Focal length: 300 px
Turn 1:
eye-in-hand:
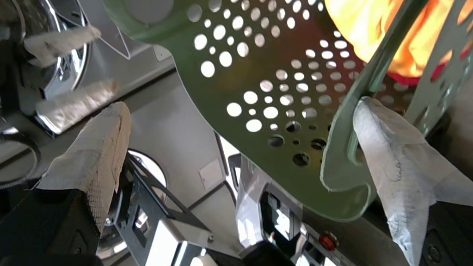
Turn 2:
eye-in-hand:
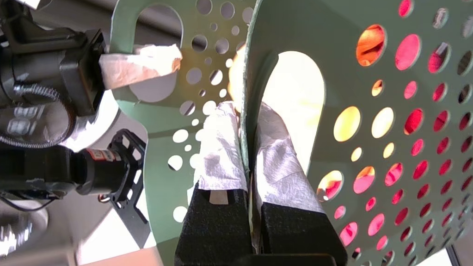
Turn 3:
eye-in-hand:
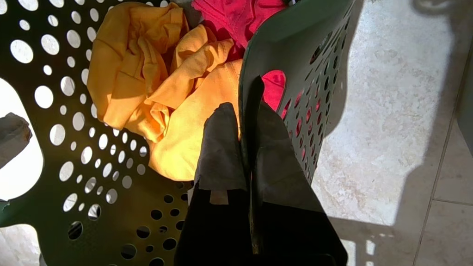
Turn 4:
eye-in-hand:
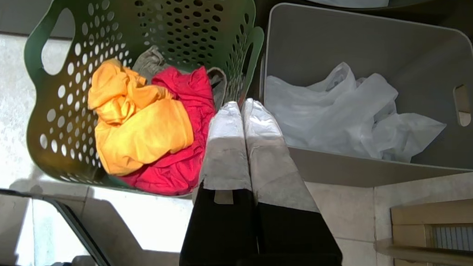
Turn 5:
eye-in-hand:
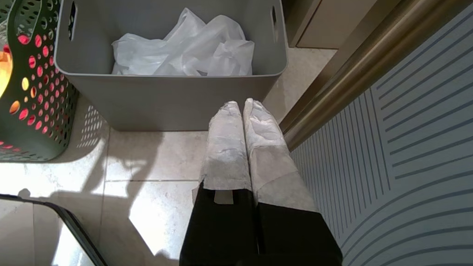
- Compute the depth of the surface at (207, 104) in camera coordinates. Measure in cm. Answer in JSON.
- {"estimate_cm": 56.3}
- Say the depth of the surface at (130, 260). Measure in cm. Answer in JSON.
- {"estimate_cm": 60.2}
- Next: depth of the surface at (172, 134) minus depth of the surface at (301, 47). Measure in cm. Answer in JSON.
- {"estimate_cm": -12.4}
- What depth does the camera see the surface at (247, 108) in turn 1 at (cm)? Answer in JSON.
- {"estimate_cm": 40.7}
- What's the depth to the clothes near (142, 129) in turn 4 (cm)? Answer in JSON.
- {"estimate_cm": 52.8}
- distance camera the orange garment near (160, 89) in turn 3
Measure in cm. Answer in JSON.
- {"estimate_cm": 29.8}
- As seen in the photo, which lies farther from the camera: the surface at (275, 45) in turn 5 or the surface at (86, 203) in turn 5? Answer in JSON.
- {"estimate": "surface at (86, 203) in turn 5"}
